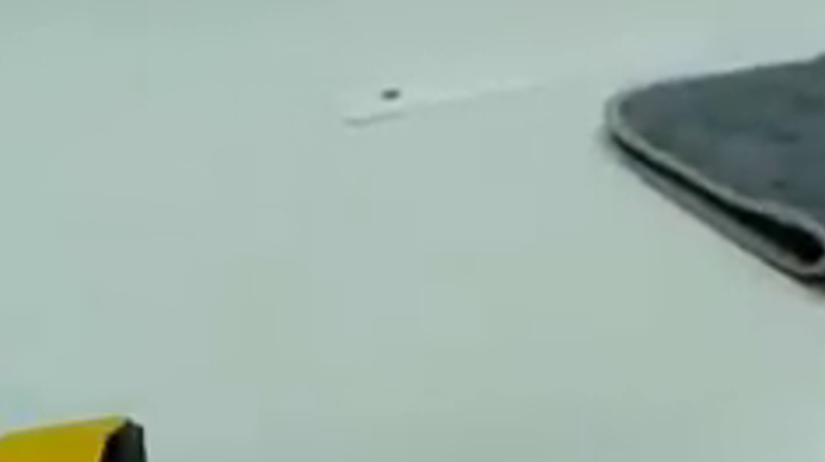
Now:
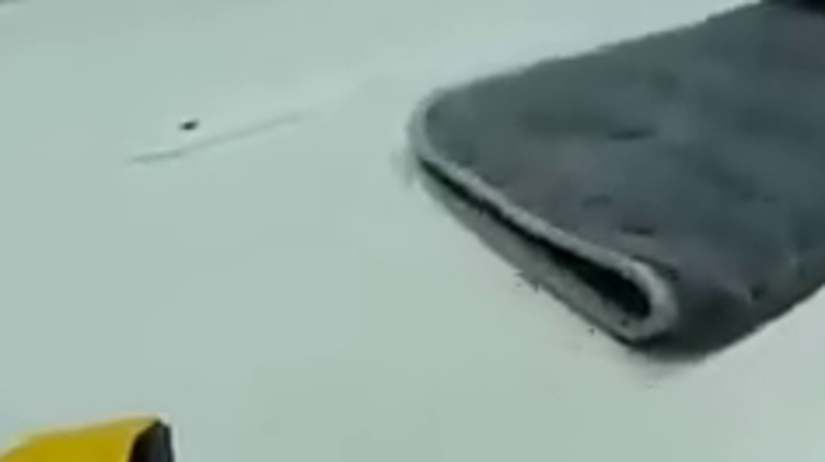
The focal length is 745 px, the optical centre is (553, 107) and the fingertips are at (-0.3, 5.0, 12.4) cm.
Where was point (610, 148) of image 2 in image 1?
[770, 146]
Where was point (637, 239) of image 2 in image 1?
[807, 210]
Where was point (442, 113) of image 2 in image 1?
[634, 106]
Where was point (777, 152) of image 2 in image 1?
out of view
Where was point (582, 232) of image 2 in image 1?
[766, 200]
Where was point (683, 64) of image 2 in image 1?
[815, 89]
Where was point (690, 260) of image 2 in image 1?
out of view
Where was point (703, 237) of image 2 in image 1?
out of view
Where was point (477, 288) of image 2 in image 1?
[667, 241]
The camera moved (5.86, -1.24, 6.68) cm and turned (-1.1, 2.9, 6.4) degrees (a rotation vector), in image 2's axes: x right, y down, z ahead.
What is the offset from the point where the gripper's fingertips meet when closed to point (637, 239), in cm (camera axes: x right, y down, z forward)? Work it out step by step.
Same point in image 1: (807, 210)
Lens distortion: too large to triangulate
Depth by eye ≈ 18.8 cm
Right of the camera = (x - centre x) * depth / focal length = (637 - 553) * 18.8 / 745 = 2.1 cm
Down from the camera = (y - centre y) * depth / focal length = (239 - 107) * 18.8 / 745 = 3.3 cm
Offset = (right, down, depth) - fingertips = (2.1, 3.3, 18.8) - (-0.3, 5.0, 12.4) = (2.4, -1.7, 6.4) cm
Between the fingers? no
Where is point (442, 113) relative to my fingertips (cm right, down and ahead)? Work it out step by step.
Same point in image 1: (634, 106)
Lens distortion: small
With the camera's turn undone = (634, 106) rotated by (1.1, -2.9, -6.4) degrees = (595, 85)
Disparity in x = 595 - 442 = 153 px
Pixels from centre = 595 - 553 = 42 px
Depth = (focal length * move right - pixels from centre * move ahead) / disparity = (745 * 5.86 - 42 * 6.68) / 153 = (4365.7 - 280.56) / 153 = 4085.14 / 153 = 26.7 cm
Right of the camera = (x - centre x) * depth / focal length = (442 - 553) * 26.7 / 745 = -4.0 cm
Down from the camera = (y - centre y) * depth / focal length = (113 - 107) * 26.7 / 745 = 0.2 cm
Offset = (right, down, depth) - fingertips = (-4.0, 0.2, 26.7) - (-0.3, 5.0, 12.4) = (-3.7, -4.8, 14.3) cm
Between the fingers? no
